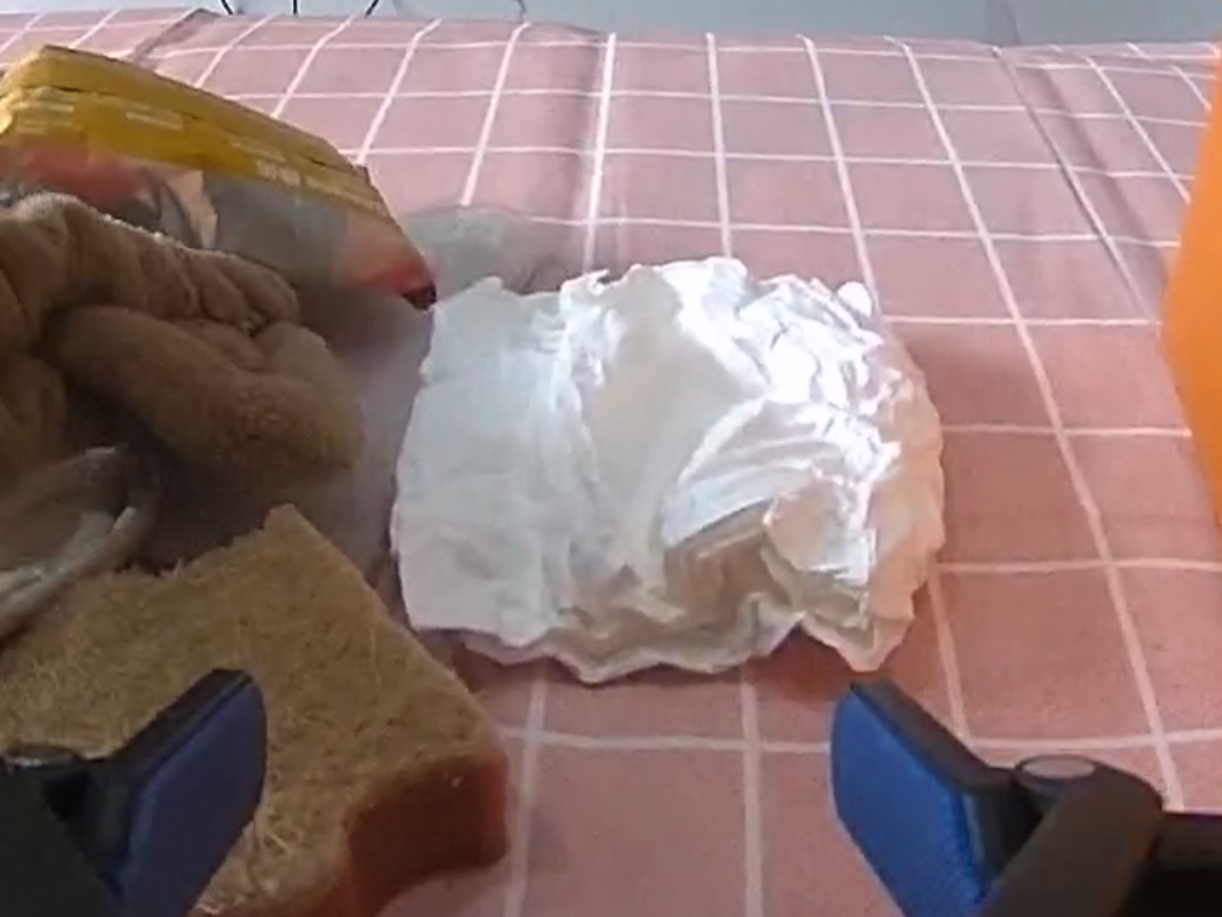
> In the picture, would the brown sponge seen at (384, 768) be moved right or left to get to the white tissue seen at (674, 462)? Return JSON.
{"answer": "right"}
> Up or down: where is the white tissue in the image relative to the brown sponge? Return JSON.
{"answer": "up"}
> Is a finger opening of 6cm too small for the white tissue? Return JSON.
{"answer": true}
